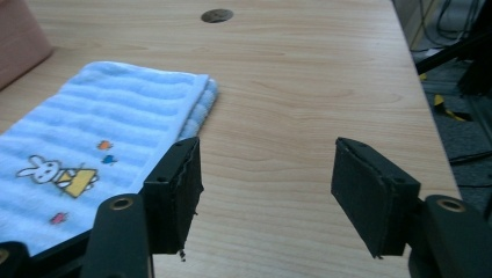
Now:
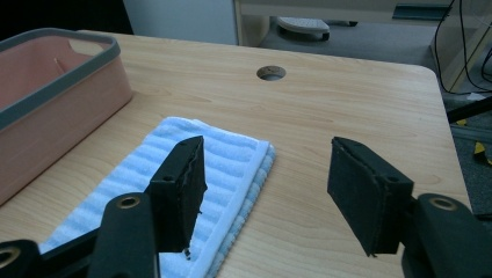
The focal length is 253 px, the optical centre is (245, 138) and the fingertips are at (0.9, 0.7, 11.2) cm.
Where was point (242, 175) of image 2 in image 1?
[176, 113]
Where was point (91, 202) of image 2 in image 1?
out of view
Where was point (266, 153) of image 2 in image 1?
[205, 87]
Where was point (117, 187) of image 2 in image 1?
[16, 141]
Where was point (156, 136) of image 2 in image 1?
[74, 84]
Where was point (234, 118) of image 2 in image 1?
[173, 62]
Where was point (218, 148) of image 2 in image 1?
[150, 90]
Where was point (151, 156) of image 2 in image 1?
[65, 106]
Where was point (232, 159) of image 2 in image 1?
[166, 98]
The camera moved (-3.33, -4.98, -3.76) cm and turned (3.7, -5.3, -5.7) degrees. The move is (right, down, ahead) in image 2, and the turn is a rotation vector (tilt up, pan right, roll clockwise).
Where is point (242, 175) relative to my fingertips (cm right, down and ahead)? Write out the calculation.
Match in image 1: (176, 113)
Lens distortion: small
Without the rotation = (176, 113) rotated by (-3.7, 5.3, 5.7) degrees = (203, 124)
Parallax in y = 124 − 175 = -51 px
Pixels from centre = 124 − 138 = -14 px
Depth = (focal length × move down − pixels from centre × move ahead) / parallax = (253 × (-4.98) − (-14) × (-3.76)) / (-51) = (-1259.94 − 52.64) / (-51) = -1312.58 / (-51) = 25.7 cm
Right of the camera = (x − centre x) × depth / focal length = (242 − 245) × 25.7 / 253 = -0.3 cm
Down from the camera = (y − centre y) × depth / focal length = (175 − 138) × 25.7 / 253 = 3.8 cm
From the fingertips = (right, down, depth) − fingertips = (-0.3, 3.8, 25.7) − (0.9, 0.7, 11.2) = (-1.2, 3.1, 14.5) cm
Between the fingers? no
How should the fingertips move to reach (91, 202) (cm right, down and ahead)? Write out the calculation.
Match in image 1: out of view, so can't triangulate
Depth by eye ≈ 24.0 cm
Right of the camera ≈ -14.8 cm
Down from the camera ≈ 6.1 cm
From the fingertips = (right, down, depth) − fingertips = (-14.8, 6.1, 24.0) − (0.9, 0.7, 11.2) = (-15.7, 5.4, 12.8) cm
Between the fingers? no
